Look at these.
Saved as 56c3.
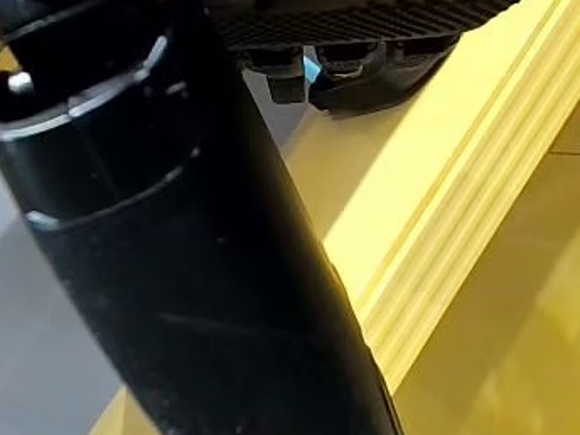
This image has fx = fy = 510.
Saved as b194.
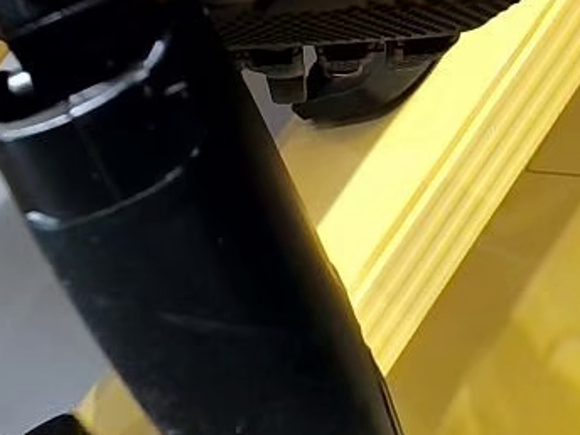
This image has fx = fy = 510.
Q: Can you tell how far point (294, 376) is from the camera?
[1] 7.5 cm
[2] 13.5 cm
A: 1
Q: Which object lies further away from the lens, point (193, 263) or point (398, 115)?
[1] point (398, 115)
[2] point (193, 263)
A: 1
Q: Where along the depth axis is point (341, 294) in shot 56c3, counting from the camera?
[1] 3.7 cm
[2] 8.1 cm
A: 2
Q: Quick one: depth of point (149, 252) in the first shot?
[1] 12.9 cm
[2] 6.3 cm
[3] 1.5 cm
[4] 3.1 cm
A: 2
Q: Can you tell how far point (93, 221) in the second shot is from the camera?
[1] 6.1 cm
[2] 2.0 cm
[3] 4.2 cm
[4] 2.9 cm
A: 1
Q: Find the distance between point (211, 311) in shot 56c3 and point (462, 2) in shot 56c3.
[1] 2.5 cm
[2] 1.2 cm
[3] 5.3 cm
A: 3
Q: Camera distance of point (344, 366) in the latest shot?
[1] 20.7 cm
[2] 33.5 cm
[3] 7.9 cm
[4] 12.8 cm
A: 3
